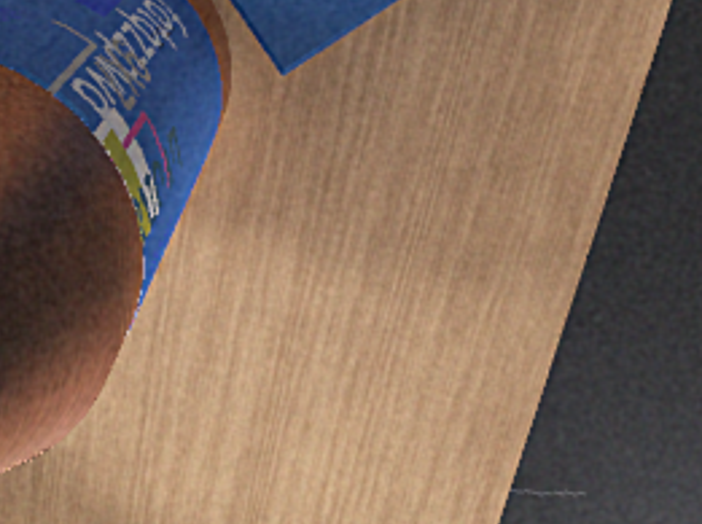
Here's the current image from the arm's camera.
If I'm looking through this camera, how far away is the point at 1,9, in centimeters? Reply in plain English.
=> In this image, the depth of the point at 1,9 is roughly 16.8 centimeters.
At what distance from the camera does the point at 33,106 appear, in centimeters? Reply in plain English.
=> The point at 33,106 lies at roughly 14.4 centimeters from the camera.
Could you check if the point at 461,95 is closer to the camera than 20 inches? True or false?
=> true
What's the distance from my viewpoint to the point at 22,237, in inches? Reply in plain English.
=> The camera sees the point at 22,237 at a depth of 5.1 inches.
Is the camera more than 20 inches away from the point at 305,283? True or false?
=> false
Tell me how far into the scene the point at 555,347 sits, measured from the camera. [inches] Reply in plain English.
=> In camera coordinates, the point at 555,347 has a depth of 10.2 inches.
